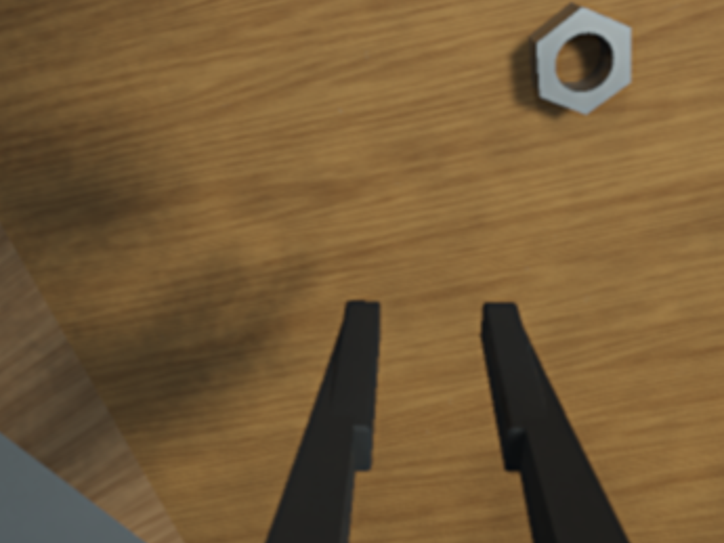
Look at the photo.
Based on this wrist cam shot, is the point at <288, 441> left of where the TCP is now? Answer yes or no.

yes

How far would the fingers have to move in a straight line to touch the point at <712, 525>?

around 319 mm

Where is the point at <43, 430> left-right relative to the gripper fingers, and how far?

left: 190 mm

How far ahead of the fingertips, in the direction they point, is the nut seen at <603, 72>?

around 126 mm

